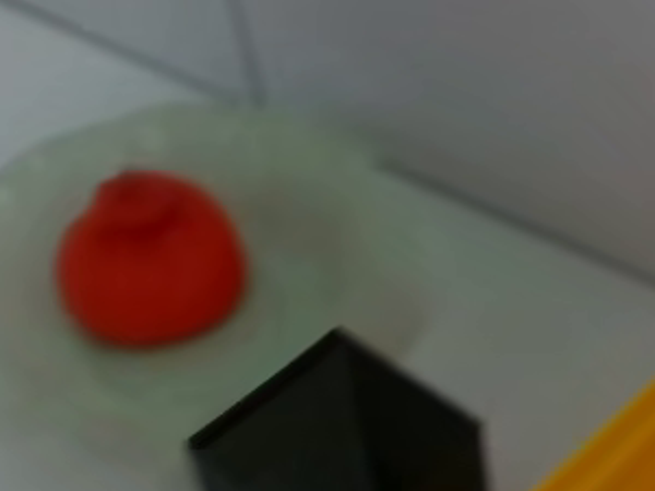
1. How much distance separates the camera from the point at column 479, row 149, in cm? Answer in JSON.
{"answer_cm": 64.7}
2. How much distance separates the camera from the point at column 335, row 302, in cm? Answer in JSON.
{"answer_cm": 62.7}
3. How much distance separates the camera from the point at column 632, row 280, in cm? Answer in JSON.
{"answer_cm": 62.0}
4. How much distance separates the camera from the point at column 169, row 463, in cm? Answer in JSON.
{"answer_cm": 57.8}
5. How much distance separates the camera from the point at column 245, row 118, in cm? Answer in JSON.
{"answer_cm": 67.5}
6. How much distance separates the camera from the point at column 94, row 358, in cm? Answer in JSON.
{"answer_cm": 62.6}
